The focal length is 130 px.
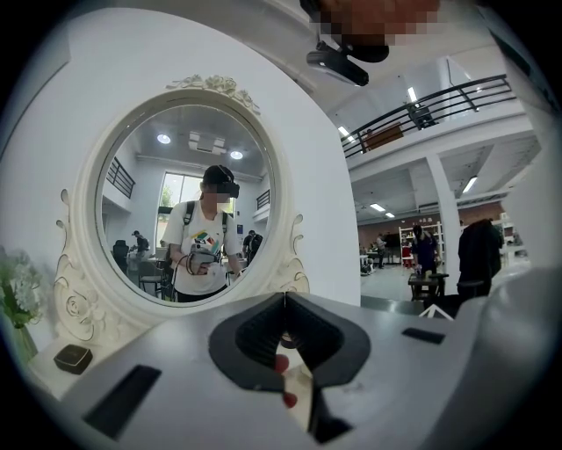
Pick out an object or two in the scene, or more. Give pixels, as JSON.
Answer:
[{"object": "oval mirror", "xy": [190, 203]}]

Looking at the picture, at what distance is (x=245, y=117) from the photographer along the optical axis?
1.107ft

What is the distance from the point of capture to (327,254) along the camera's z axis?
1.642 feet

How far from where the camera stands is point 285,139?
0.423 meters

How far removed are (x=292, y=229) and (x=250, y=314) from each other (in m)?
0.309

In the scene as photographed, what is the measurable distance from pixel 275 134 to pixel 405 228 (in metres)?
7.438

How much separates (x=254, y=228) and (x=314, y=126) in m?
0.702

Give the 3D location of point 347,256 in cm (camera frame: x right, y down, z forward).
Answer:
(33.7, 16.2, 64.1)

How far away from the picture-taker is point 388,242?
538.0 centimetres

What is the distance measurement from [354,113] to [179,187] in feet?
17.045

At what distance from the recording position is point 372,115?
9.912 feet

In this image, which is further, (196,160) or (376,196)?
(376,196)

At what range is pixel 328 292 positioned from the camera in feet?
1.562

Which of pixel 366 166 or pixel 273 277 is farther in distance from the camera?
pixel 366 166

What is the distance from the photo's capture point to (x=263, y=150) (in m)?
0.379

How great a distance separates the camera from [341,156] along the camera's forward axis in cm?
83.7

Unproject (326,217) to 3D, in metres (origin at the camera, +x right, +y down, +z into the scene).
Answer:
(0.179, -0.033, 0.529)

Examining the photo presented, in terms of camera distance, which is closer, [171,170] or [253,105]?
[171,170]
